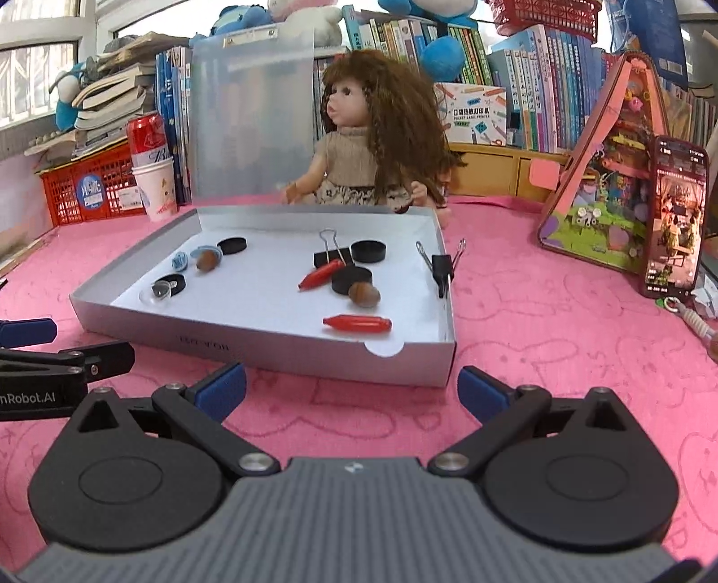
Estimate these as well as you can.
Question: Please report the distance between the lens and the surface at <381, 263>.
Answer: Roughly 30.9 cm from the viewpoint.

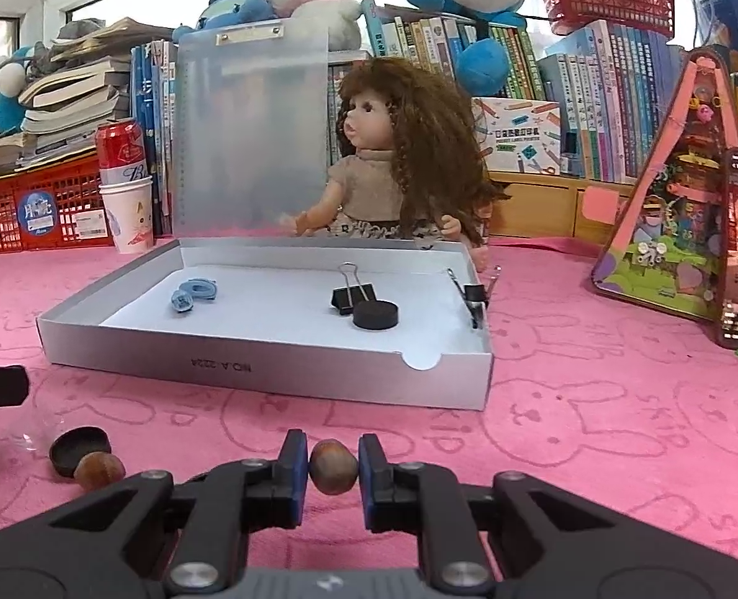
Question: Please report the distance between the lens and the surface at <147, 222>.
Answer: Roughly 57.9 cm from the viewpoint.

